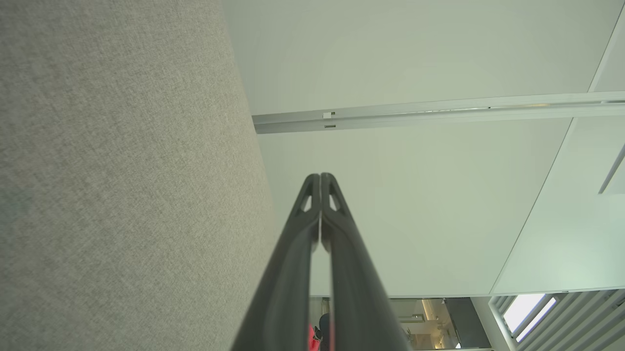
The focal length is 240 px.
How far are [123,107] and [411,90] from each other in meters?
0.681

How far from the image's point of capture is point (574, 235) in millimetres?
913

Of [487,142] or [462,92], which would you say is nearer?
[462,92]

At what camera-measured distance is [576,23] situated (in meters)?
0.551

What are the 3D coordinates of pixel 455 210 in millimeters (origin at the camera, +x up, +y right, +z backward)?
(-172, 538, -897)

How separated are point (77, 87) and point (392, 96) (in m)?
0.684

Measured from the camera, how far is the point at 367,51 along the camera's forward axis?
2.059 ft

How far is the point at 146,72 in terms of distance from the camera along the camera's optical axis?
7.02 inches

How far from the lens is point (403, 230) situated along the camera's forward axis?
96.9 centimetres

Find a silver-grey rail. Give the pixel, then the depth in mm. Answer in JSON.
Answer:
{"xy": [440, 110], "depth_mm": 700}

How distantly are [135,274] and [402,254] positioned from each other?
1073 millimetres

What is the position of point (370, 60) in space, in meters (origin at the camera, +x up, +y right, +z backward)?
(0.282, 0.153, -0.639)

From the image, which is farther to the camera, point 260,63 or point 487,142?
point 487,142

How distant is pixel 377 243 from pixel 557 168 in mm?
688

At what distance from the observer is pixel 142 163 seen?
17.1cm

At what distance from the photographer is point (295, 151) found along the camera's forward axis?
2.657ft

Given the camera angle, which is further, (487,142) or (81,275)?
(487,142)

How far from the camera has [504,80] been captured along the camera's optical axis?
64.0cm
